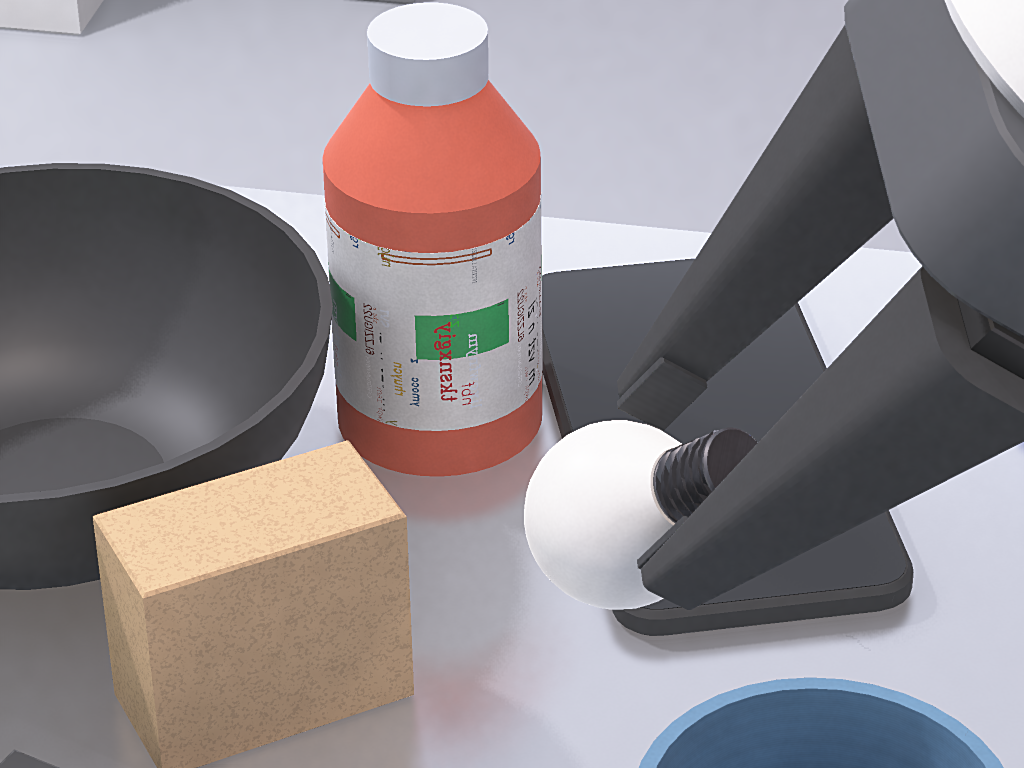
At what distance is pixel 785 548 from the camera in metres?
0.525

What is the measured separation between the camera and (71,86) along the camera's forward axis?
7.988 ft

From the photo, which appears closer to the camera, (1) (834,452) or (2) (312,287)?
(1) (834,452)

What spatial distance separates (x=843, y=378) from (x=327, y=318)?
0.232 m

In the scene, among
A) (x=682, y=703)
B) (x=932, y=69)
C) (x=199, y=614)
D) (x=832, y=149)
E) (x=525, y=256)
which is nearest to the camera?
(x=932, y=69)

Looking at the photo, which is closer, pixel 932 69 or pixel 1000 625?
pixel 932 69

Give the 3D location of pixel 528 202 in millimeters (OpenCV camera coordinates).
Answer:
(4, -46, 717)

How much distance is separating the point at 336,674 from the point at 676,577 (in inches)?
5.79

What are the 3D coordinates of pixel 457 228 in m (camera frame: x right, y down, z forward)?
(-0.014, -0.039, 0.705)

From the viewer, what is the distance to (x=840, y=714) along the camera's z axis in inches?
20.24

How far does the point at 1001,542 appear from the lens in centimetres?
72.3

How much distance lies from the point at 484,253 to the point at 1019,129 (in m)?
0.257

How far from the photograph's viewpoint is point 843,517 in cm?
51.4

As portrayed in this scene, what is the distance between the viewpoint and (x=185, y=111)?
7.864 feet

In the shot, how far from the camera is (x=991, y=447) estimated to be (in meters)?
0.492

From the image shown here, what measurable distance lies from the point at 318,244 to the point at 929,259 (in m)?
0.387

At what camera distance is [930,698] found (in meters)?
0.675
